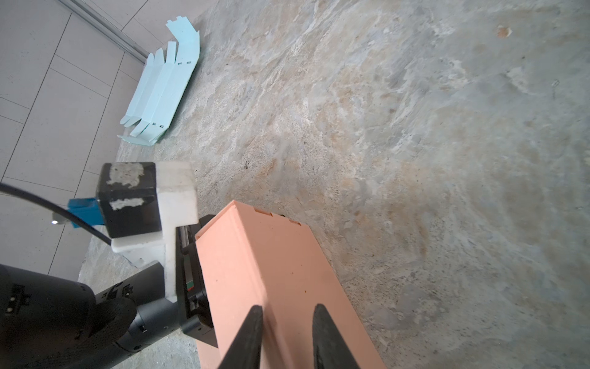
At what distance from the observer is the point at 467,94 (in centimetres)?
16.2

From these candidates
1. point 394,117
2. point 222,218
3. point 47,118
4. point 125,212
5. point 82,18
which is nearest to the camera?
point 125,212

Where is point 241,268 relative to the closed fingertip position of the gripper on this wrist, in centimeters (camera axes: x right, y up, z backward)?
(-2.1, 1.6, -1.6)

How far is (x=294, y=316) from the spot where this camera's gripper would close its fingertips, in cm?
0.9

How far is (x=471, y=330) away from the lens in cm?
13.1

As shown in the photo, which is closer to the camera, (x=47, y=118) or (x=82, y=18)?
(x=47, y=118)

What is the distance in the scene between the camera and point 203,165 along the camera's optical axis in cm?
33.6

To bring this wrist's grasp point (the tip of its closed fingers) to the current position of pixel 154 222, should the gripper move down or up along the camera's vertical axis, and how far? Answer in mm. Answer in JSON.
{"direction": "up", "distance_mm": 38}

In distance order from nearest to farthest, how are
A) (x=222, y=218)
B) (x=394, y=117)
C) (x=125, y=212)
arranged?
1. (x=125, y=212)
2. (x=222, y=218)
3. (x=394, y=117)

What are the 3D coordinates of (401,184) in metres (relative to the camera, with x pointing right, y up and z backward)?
(0.098, 0.011, -0.172)

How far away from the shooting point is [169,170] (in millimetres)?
125

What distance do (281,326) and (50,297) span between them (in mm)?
141

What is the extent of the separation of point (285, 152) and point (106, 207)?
0.180 m

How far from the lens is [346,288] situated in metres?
0.176

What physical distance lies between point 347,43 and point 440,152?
160 millimetres

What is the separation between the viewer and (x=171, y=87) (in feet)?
1.579

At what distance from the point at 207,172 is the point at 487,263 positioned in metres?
0.328

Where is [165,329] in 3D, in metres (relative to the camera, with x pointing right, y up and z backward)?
(-0.094, -0.096, -0.163)

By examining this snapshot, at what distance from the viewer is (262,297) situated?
0.315 ft

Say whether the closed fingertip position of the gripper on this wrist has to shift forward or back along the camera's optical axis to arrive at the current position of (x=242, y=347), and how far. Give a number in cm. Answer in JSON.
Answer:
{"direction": "back", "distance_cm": 2.6}

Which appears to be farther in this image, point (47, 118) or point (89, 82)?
point (89, 82)

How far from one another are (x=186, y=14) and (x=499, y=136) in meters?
0.691

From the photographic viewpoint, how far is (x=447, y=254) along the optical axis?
0.478ft

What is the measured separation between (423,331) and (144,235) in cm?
19.1

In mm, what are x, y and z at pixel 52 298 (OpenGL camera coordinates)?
(-138, -55, -122)

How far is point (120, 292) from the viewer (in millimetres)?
163

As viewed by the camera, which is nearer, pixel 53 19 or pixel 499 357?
pixel 499 357
